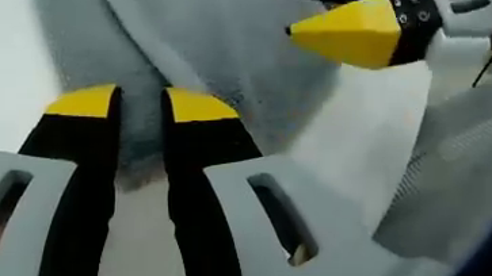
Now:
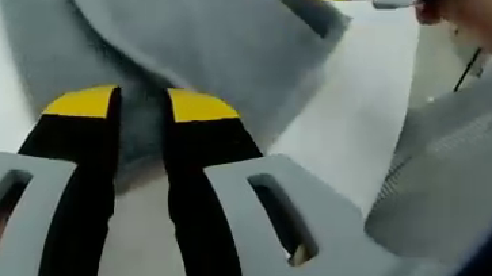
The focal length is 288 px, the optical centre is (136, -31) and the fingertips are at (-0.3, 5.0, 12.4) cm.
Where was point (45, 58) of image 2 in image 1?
[79, 51]
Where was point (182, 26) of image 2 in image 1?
[211, 21]
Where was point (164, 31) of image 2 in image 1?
[193, 26]
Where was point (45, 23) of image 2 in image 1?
[77, 15]
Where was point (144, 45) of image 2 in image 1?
[171, 40]
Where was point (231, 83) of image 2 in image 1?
[259, 79]
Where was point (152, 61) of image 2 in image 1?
[174, 58]
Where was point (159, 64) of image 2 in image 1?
[181, 60]
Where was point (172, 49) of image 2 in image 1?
[201, 44]
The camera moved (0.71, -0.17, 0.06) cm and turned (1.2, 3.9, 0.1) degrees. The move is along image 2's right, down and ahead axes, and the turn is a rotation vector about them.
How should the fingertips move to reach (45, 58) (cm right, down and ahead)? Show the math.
Same point in image 1: (79, 51)
Lens distortion: too large to triangulate
Depth ≈ 13.2 cm
Right of the camera ≈ -4.5 cm
Down from the camera ≈ 4.4 cm
Offset = (right, down, depth) - fingertips = (-4.5, 4.4, 13.2) - (-0.3, 5.0, 12.4) = (-4.2, -0.6, 0.8) cm
Is that point where the fingertips would close? maybe
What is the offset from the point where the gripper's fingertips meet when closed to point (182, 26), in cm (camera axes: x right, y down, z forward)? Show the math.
Same point in image 1: (211, 21)
Lens distortion: too large to triangulate
Depth ≈ 16.4 cm
Right of the camera = (x - centre x) × depth / focal length = (182 - 136) × 16.4 / 288 = 2.6 cm
Down from the camera = (y - centre y) × depth / focal length = (26 - (-31)) × 16.4 / 288 = 3.2 cm
Offset = (right, down, depth) - fingertips = (2.6, 3.2, 16.4) - (-0.3, 5.0, 12.4) = (2.9, -1.8, 4.0) cm
Is that point where the fingertips would close? no
